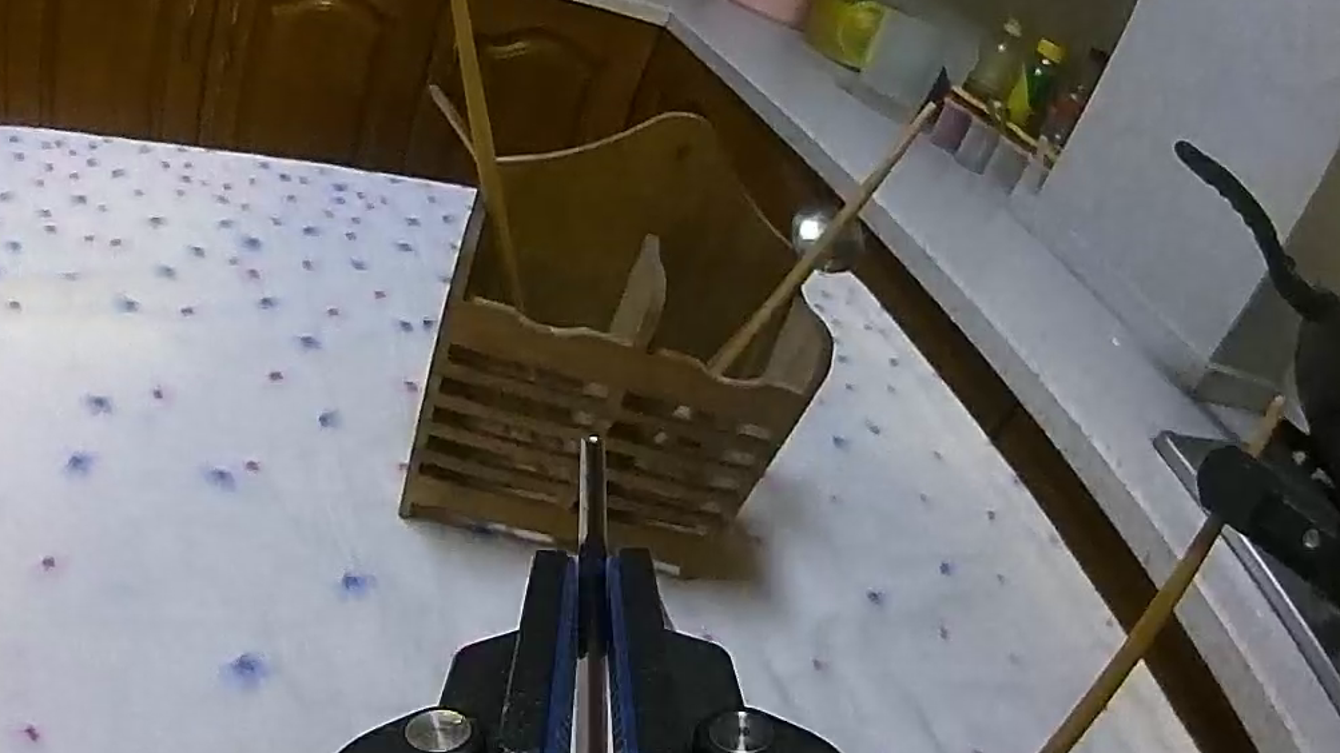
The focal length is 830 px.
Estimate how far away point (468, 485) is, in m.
0.343
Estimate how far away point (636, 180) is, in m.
0.329
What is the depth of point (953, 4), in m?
1.379
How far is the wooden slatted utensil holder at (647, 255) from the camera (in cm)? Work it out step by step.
Physical size ≈ 14.5 cm
Opposite edges: (450, 293), (824, 376)
Size in the image = √((824 − 450)² + (376 − 293)²) = 383 px
Distance = focal length × physical size / size in the image = 830 × 14.5 / 383 = 31.4 cm
